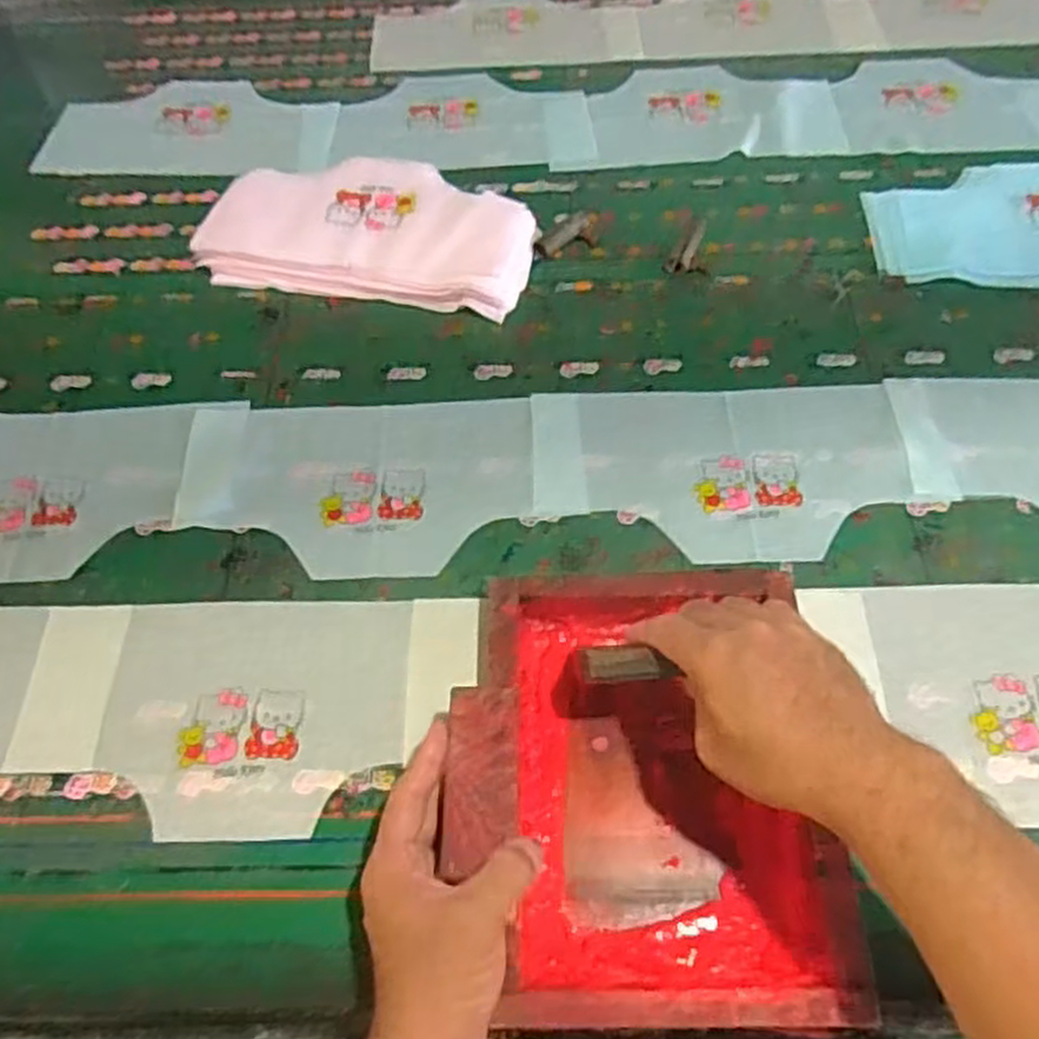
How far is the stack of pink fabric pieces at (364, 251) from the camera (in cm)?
81.0
